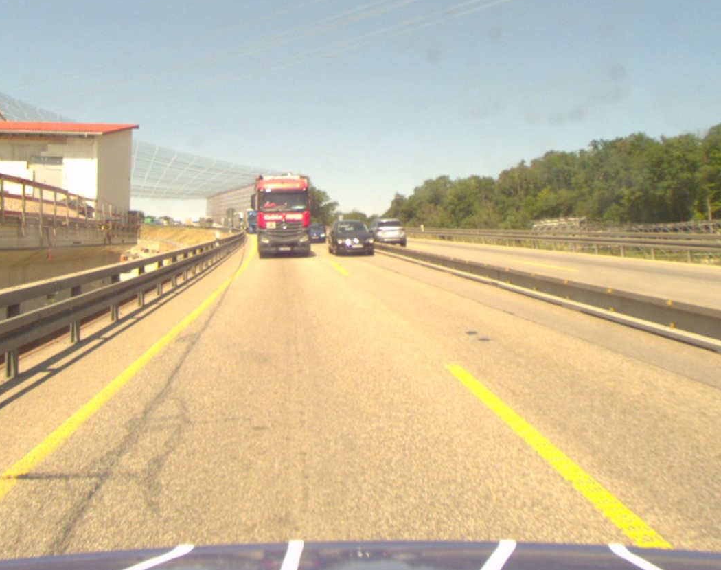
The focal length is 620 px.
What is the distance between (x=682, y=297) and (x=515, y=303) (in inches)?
136

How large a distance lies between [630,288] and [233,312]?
9009 millimetres

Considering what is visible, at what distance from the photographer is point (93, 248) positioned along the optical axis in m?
29.4

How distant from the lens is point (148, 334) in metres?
9.76

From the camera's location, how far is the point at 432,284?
16640 mm

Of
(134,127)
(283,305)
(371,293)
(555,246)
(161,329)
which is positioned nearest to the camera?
(161,329)

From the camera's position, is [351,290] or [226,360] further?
[351,290]

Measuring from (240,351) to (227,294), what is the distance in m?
6.75

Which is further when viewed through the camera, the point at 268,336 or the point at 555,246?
the point at 555,246

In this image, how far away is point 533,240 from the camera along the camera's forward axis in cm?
3284

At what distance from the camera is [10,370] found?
6347mm

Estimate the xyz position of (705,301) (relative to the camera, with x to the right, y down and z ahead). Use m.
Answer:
(6.40, 0.27, 12.65)

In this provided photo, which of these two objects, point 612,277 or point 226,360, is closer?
point 226,360

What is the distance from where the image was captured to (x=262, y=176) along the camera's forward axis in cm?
3082

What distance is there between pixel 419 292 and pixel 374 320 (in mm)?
4131

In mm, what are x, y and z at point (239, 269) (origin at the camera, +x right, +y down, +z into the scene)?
(-4620, -608, 22835)

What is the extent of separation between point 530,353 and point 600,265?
48.2ft

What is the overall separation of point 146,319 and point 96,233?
20.7 m

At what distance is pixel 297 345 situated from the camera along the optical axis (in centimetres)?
868

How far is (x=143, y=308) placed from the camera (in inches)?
485

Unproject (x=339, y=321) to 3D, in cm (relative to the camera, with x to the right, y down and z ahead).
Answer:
(-44, 59, 1082)

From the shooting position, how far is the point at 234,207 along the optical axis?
43463mm

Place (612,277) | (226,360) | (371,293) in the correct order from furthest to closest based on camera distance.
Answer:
(612,277) > (371,293) > (226,360)
